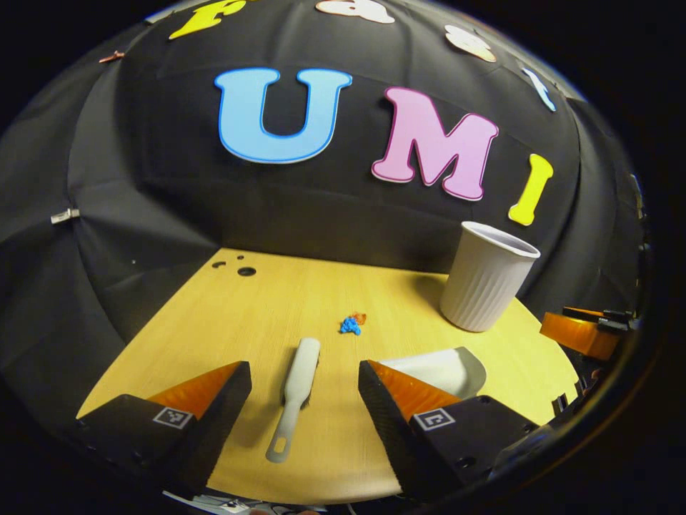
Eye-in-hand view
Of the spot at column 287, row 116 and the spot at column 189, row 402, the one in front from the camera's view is the spot at column 189, row 402.
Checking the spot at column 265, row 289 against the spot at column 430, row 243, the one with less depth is the spot at column 265, row 289.
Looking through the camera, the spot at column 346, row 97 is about 42.2 centimetres away.
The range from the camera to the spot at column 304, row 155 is 48.1 centimetres.
